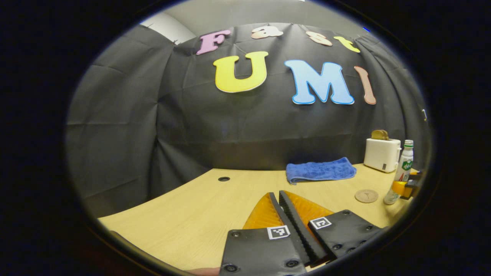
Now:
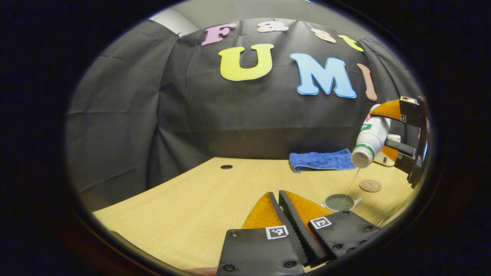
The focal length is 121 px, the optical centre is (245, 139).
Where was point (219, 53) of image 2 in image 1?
[214, 63]
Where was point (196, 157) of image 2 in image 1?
[195, 169]
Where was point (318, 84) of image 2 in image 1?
[314, 92]
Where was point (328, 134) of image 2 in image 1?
[326, 143]
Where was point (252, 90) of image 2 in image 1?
[248, 101]
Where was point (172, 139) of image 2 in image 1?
[171, 151]
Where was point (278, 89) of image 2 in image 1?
[273, 99]
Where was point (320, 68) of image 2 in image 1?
[315, 75]
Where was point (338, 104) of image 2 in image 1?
[335, 112]
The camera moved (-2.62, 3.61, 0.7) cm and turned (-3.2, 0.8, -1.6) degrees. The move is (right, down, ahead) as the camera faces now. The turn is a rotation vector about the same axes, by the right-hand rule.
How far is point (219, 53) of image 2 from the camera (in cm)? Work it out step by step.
Match in image 1: (214, 63)
Lens distortion: too large to triangulate
Estimated depth ≈ 62.4 cm
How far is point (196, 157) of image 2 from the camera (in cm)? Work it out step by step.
Match in image 1: (195, 169)
Lens distortion: too large to triangulate
Estimated depth ≈ 74.6 cm
